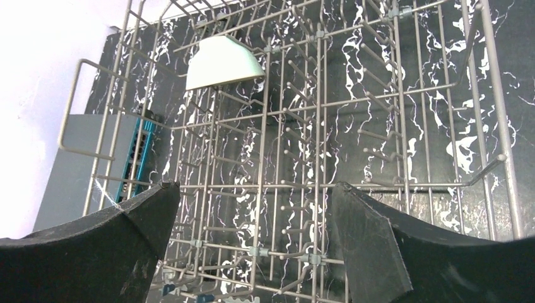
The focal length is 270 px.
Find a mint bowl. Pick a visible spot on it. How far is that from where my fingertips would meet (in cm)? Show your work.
Where the fingertips would meet: pixel (253, 186), depth ≈ 14.9 cm
Mint bowl: pixel (221, 64), depth ≈ 36.1 cm
Ahead = object depth − fingertip depth = 36.1 − 14.9 = 21.2 cm
Right of the fingertips ≈ -5.4 cm
Down from the fingertips ≈ -13.7 cm
Straight-line distance = √(ahead² + right² + down²) = √(21.2² + (-5.4)² + (-13.7)²) = 25.8 cm
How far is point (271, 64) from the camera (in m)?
0.478
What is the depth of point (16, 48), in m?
0.634
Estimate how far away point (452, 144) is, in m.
0.318
